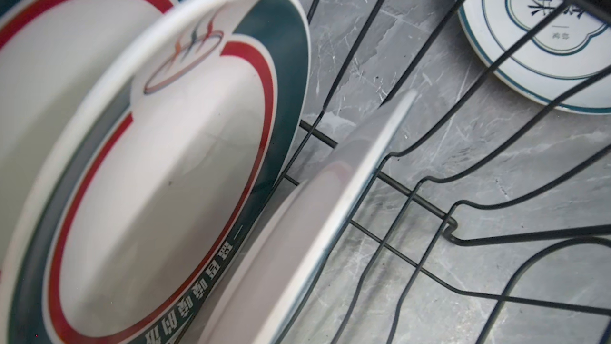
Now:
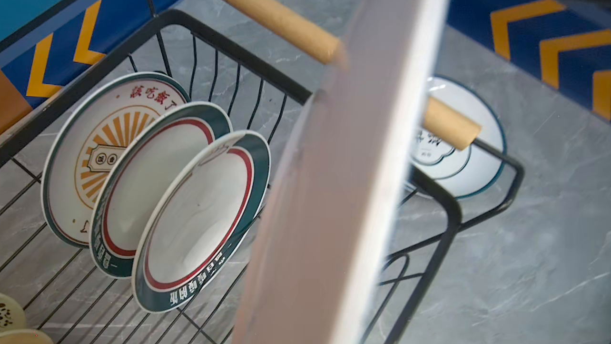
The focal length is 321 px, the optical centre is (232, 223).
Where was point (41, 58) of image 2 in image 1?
out of view
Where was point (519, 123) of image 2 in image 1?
out of view
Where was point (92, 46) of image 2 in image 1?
out of view
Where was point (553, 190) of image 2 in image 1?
out of view
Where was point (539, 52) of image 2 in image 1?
out of view
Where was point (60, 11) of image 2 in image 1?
out of view
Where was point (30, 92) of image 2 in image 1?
out of view
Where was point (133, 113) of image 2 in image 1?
out of view
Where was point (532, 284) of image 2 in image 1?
out of view
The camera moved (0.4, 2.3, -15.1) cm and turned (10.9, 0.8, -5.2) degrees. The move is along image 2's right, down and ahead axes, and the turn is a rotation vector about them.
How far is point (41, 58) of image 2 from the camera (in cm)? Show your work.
Match in image 1: out of view, so can't triangulate
Depth by eye ≈ 44.4 cm
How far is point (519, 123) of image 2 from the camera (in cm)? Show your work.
Match in image 1: out of view, so can't triangulate
Depth by eye ≈ 44.4 cm
